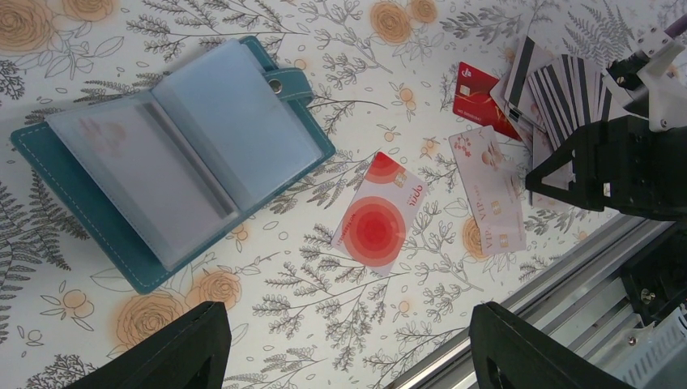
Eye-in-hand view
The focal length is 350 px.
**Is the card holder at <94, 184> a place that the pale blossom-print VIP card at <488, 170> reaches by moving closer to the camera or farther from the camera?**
closer

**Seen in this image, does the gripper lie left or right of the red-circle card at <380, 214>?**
left

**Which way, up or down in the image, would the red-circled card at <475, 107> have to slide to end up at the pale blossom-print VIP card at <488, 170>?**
down

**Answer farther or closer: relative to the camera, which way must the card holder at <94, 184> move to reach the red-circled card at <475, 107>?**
farther

